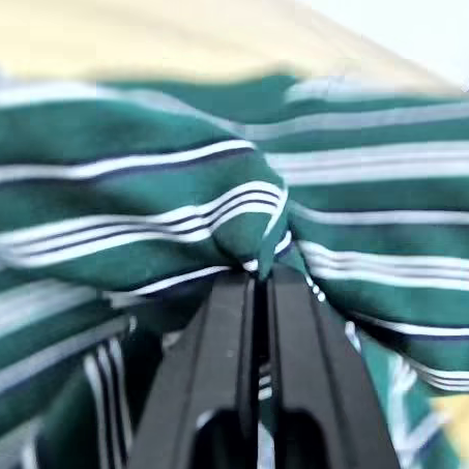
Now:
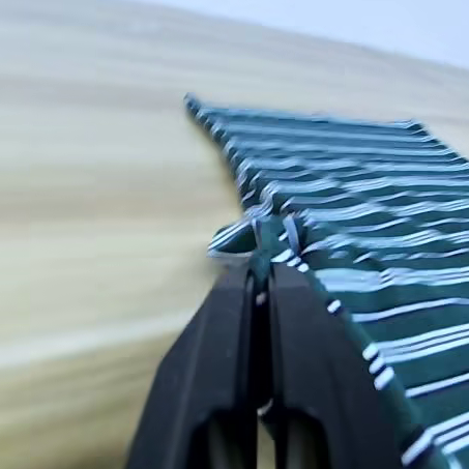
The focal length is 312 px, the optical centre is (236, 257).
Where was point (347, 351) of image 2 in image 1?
on the gripper
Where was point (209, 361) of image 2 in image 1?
on the gripper
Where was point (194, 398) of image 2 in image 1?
on the gripper
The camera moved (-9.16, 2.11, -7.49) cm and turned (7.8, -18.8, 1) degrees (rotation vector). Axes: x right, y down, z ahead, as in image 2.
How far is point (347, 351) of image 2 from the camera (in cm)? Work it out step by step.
Match in image 1: it moves with the camera, so can't triangulate
Depth by eye ≈ 6.3 cm
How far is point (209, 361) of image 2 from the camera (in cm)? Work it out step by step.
Match in image 1: it moves with the camera, so can't triangulate
Depth by eye ≈ 6.3 cm
